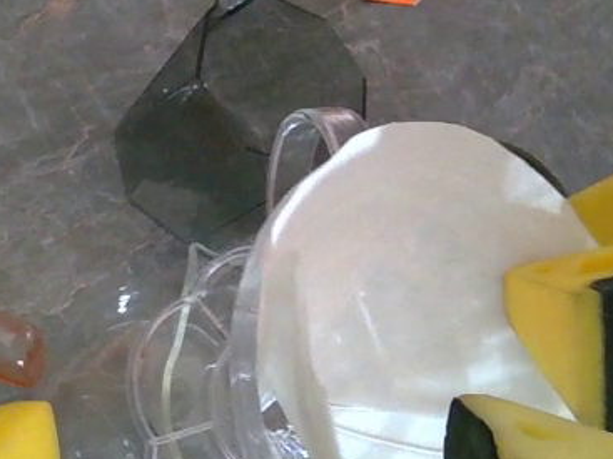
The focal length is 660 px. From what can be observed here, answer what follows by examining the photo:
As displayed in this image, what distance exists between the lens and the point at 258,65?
26.4cm

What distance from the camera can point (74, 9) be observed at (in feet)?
1.090

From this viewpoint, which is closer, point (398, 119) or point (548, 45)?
point (398, 119)

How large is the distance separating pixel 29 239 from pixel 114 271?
42 mm

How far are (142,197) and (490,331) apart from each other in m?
0.190

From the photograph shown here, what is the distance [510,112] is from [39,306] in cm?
37.4

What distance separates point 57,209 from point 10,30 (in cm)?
9.6

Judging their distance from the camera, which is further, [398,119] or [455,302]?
[398,119]

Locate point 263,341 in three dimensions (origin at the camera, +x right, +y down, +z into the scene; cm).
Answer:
(-0.8, 2.0, 12.1)

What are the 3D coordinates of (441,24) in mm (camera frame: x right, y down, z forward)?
(101, -155, 498)

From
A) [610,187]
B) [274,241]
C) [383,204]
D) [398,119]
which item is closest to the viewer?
[274,241]

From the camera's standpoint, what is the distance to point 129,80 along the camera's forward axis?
0.338m

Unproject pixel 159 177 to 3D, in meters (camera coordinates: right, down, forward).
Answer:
(-0.067, -0.024, 0.293)

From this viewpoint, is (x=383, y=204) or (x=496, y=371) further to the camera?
(x=496, y=371)

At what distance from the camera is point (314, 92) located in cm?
27.6

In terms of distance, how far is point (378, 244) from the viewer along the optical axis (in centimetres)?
15.5

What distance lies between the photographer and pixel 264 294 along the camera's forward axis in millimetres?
123

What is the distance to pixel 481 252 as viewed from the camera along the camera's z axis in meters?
0.168

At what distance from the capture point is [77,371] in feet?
0.925

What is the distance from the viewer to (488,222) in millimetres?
166

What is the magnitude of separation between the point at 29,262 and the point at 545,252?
21.4cm

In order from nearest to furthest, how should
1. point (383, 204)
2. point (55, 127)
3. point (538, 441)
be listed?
point (538, 441), point (383, 204), point (55, 127)

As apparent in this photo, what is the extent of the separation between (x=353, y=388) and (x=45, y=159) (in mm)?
210
